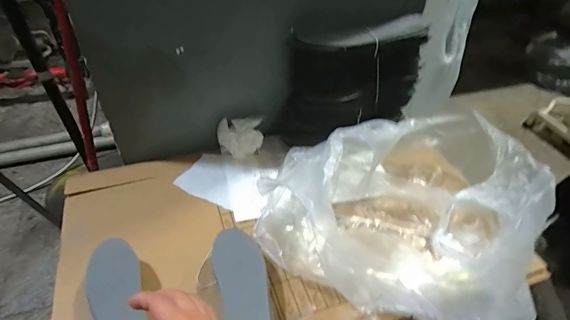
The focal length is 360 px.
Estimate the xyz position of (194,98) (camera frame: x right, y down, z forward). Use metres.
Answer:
(-0.208, -0.140, 0.816)

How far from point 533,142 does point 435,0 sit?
132.7cm

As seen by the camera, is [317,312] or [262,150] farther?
[262,150]

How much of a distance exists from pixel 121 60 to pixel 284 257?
447 millimetres

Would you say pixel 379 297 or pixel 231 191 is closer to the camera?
pixel 379 297

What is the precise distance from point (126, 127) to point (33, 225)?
0.814 metres

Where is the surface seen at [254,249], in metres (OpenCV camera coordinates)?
(-0.044, 0.126, 0.506)

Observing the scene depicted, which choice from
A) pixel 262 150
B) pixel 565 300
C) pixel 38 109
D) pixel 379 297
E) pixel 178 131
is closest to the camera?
pixel 379 297

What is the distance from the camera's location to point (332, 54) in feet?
2.066

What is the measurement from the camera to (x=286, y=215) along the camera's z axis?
21.07 inches

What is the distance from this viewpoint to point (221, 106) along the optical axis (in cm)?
86.7

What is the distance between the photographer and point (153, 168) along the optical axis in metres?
0.702

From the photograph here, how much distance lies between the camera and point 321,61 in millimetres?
647

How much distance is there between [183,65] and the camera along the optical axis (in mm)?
724

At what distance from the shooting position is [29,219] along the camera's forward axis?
1.264m

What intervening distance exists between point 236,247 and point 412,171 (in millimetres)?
408

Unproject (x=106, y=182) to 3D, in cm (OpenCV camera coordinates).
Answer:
(-34.6, 4.4, 67.8)

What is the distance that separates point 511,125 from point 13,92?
8.235 ft

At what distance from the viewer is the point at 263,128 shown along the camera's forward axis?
0.764 meters

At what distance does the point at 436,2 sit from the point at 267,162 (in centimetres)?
51.0

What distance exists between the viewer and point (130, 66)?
65.8 centimetres

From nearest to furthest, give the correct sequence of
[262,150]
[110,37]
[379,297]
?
[379,297] → [110,37] → [262,150]
